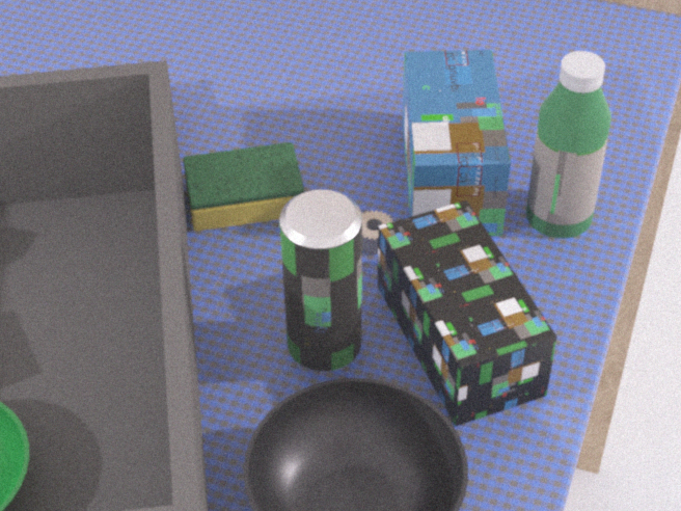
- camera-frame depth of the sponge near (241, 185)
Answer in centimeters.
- 100.4 centimeters, roughly.
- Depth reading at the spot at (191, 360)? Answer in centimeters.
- Estimated at 81.9 centimeters.
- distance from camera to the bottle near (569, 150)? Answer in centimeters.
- It's 93.7 centimeters away.
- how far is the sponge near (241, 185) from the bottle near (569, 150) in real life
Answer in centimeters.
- Close to 25.1 centimeters.
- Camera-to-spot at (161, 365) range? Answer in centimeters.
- Its depth is about 91.8 centimeters.
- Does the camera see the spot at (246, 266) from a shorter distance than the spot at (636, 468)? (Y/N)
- Y
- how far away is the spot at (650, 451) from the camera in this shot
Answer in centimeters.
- Depth: 175.1 centimeters.
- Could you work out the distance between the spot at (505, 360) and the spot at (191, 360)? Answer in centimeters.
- My estimate is 20.3 centimeters.
